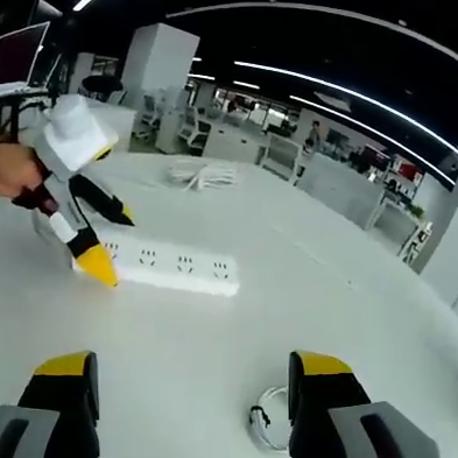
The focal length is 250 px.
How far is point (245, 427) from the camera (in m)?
0.170
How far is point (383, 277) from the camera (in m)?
0.514
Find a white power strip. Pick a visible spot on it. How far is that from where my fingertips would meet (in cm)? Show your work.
Where the fingertips would meet: pixel (213, 351), depth ≈ 12.8 cm
White power strip: pixel (142, 260), depth ≈ 28.1 cm
Ahead = object depth − fingertip depth = 28.1 − 12.8 = 15.3 cm
Right of the fingertips ≈ -7.0 cm
Down from the fingertips ≈ -4.5 cm
Total distance = √(ahead² + right² + down²) = √(15.3² + (-7.0)² + (-4.5)²) = 17.4 cm
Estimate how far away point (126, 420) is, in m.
0.154
